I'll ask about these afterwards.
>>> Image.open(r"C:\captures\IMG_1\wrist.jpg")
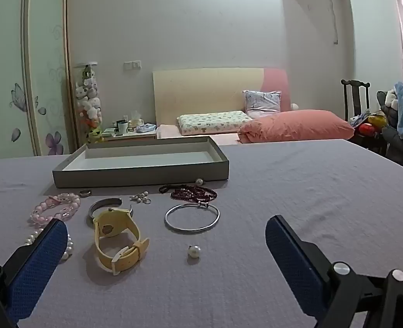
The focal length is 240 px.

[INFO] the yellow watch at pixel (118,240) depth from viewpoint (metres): 0.26
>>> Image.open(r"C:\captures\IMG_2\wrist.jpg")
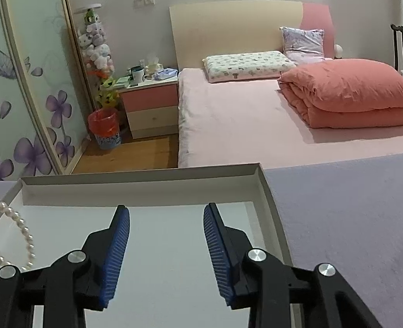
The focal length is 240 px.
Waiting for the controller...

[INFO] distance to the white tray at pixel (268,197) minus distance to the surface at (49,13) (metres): -1.05
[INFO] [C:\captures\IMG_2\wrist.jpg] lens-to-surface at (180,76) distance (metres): 1.77
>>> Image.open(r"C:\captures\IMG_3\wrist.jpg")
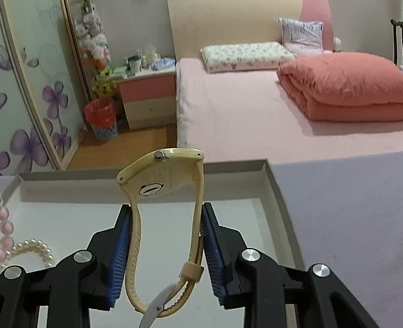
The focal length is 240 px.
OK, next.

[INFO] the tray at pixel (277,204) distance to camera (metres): 0.21
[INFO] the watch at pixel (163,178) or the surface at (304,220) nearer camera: watch at pixel (163,178)
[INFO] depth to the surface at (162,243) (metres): 0.21
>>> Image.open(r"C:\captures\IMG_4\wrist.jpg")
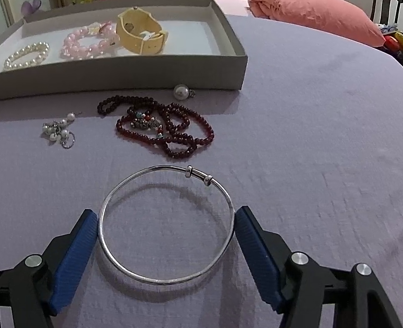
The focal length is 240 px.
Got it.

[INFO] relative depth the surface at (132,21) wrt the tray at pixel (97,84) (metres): 0.05
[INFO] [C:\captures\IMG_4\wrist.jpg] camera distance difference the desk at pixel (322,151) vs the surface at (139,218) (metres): 0.04
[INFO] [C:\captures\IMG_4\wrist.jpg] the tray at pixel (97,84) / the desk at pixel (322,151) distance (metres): 0.19
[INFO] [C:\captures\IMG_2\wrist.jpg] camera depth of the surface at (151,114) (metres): 1.83
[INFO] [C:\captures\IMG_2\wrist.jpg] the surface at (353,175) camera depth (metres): 0.27
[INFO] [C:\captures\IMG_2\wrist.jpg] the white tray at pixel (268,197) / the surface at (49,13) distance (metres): 1.98
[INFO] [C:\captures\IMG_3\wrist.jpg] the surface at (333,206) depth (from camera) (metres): 0.23
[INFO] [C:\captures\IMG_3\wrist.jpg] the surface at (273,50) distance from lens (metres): 1.60
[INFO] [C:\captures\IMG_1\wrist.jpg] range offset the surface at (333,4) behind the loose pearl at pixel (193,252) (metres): 2.08
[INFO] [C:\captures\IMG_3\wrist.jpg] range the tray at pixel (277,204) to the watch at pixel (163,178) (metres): 0.13
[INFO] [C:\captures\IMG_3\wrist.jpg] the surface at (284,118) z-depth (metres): 1.02
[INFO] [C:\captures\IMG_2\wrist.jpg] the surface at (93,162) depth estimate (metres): 1.72
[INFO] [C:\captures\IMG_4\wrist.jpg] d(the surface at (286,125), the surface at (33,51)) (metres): 0.32
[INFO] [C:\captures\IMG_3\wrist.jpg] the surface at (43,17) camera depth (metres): 1.21
